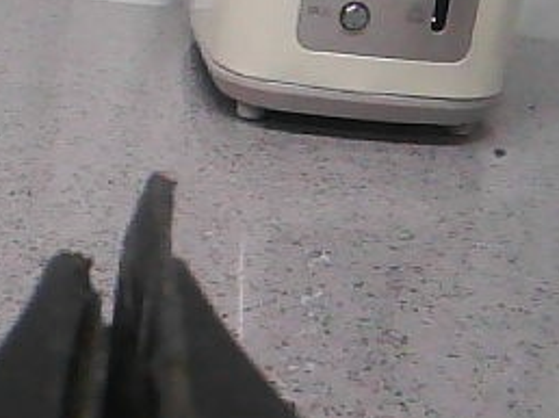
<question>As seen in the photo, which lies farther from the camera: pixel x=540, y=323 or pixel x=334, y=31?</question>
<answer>pixel x=334, y=31</answer>
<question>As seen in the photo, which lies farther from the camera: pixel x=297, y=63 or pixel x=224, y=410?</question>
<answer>pixel x=297, y=63</answer>
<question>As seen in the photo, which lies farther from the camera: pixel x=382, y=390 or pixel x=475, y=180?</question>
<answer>pixel x=475, y=180</answer>
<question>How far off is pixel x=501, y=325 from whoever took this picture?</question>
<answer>37.7 centimetres</answer>
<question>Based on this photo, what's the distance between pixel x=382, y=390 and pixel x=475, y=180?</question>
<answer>19.7 centimetres</answer>
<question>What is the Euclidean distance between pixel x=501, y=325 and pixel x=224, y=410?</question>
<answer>30.5 centimetres</answer>
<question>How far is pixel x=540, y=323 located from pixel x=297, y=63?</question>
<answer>18.3 centimetres</answer>
